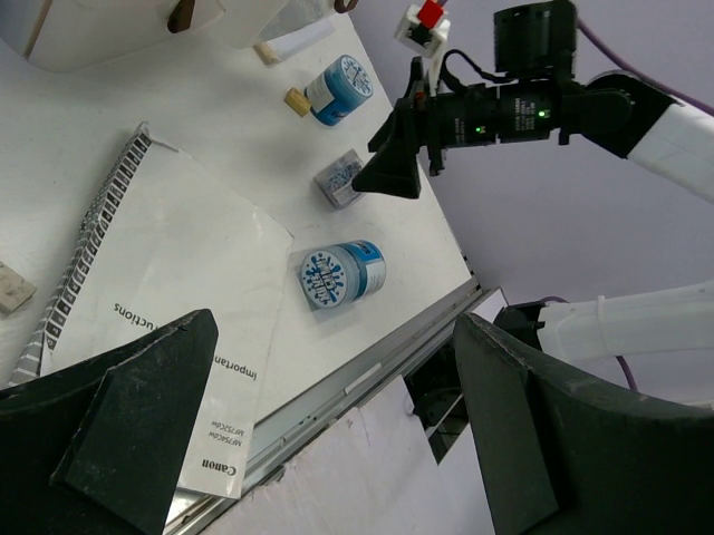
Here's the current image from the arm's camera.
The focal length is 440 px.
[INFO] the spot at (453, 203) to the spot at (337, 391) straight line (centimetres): 51
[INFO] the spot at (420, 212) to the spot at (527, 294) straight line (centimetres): 27
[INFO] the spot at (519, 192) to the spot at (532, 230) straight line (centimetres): 7
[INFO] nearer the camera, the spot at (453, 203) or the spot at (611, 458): spot at (611, 458)
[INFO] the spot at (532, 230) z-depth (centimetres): 78
